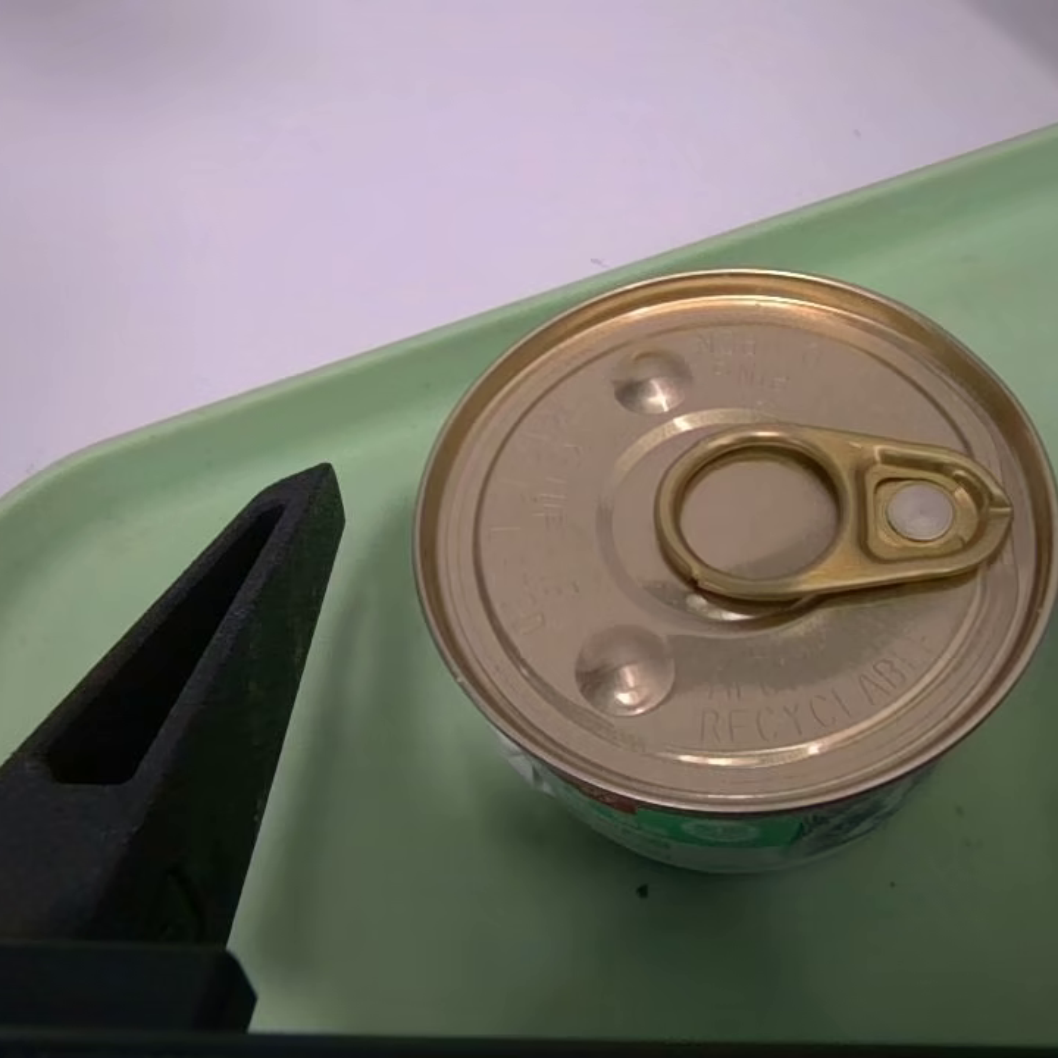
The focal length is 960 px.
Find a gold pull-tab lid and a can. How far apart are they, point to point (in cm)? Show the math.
Gold pull-tab lid: at (925, 512), depth ≈ 9.8 cm
Can: at (735, 531), depth ≈ 10.1 cm
Offset in the image plane ≈ 1.9 cm
Depth offset = 10.1 − 9.8 = 0.3 cm
Total distance = √(offset in the image plane² + depth offset²) = √(1.9² + 0.3²) = 1.9 cm
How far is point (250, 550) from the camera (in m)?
0.10
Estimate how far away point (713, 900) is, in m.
0.11
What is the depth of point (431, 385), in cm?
15.6
